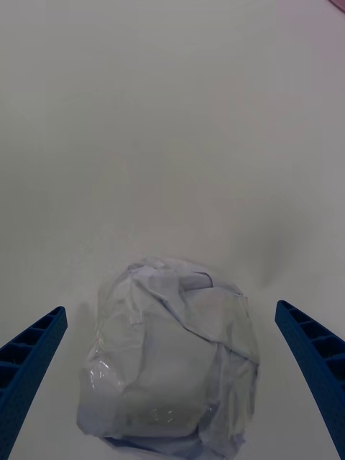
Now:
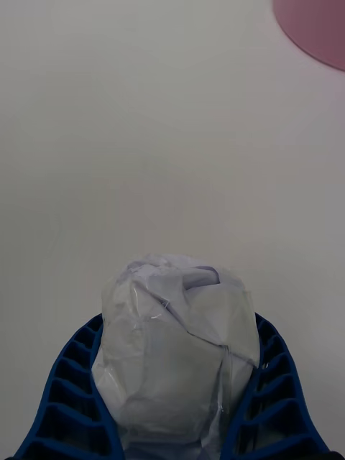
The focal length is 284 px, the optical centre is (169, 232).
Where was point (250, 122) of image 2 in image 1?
[266, 80]
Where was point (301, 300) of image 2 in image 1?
[305, 300]
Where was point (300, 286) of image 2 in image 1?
[306, 284]
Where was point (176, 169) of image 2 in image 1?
[171, 138]
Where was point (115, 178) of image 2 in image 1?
[98, 146]
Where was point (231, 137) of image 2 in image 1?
[240, 99]
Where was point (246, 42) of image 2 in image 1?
out of view
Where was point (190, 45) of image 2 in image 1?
out of view
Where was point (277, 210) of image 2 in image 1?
[288, 193]
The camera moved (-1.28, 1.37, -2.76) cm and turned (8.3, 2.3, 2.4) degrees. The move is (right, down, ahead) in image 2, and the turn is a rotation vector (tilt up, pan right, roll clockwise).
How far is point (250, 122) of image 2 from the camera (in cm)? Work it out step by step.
Same point in image 1: (266, 80)
Lens distortion: small
With the camera's turn undone = (266, 80) rotated by (-8.3, -2.3, -2.4) degrees = (243, 128)
Shift in x = 243 - 250 = -7 px, too small to triangulate
Estimated depth ≈ 22.3 cm
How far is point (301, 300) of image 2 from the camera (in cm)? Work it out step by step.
Same point in image 1: (305, 300)
Lens distortion: small
With the camera's turn undone = (305, 300) rotated by (-8.3, -2.3, -2.4) degrees = (301, 338)
Shift in y = 338 - 300 = 38 px
Pixels from centre = 338 - 232 = 106 px
Depth = (focal length × move down - pixels from centre × move ahead) / shift = (284 × 1.37 - 106 × (-2.76)) / 38 = (389.08 - (-292.56)) / 38 = 681.64 / 38 = 17.9 cm
